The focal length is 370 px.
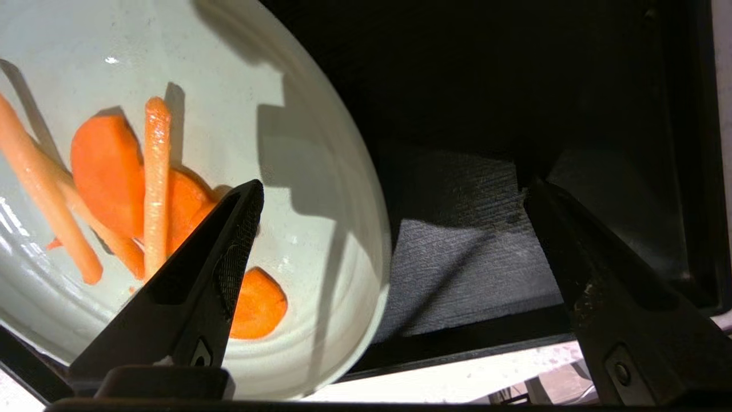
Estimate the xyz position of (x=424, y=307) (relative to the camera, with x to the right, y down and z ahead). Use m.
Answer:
(0.026, 0.046, 0.171)

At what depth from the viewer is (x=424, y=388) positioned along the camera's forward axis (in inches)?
7.96

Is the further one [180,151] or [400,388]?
[400,388]

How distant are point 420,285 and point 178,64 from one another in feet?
0.43

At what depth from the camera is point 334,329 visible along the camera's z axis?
166mm

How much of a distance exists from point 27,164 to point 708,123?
0.814 ft

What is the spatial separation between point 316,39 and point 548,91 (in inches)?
3.13

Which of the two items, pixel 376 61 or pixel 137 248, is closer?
pixel 376 61

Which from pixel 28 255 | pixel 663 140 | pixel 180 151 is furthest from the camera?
pixel 28 255

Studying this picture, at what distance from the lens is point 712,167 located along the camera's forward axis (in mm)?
115

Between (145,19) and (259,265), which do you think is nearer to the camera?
(145,19)

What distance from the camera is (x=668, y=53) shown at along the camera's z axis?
4.31 inches

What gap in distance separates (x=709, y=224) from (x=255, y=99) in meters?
0.16

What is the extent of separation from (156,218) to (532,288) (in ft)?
0.52

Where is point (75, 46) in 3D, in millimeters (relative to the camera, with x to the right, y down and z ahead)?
(-107, -59, 134)

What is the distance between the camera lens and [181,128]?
14.3 cm

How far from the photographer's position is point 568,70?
0.12m

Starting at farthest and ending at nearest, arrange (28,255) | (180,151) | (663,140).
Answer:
(28,255) > (180,151) > (663,140)

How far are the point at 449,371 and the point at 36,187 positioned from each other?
21.1cm

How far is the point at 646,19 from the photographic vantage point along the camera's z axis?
10.7 cm

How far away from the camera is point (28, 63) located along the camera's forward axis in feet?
0.45

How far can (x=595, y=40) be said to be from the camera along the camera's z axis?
11.1 centimetres

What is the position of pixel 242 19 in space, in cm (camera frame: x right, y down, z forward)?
(-3.9, -5.9, 11.5)
